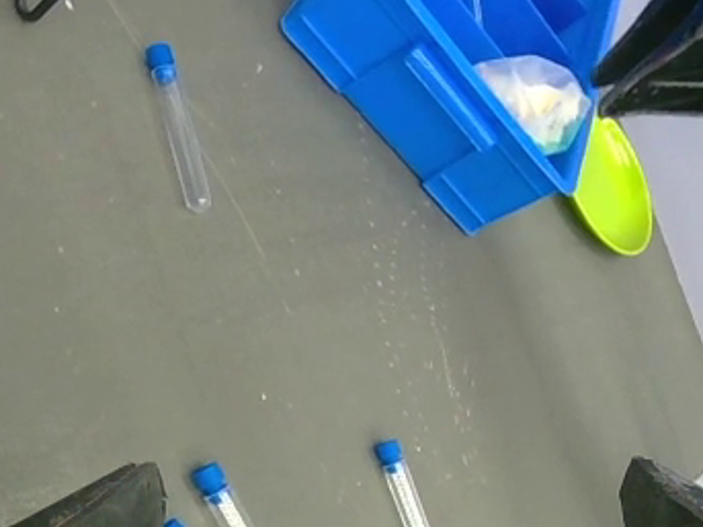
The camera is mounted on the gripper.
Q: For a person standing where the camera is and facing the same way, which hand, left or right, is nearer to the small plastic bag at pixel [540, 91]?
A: right
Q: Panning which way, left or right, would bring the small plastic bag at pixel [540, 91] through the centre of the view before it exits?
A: right
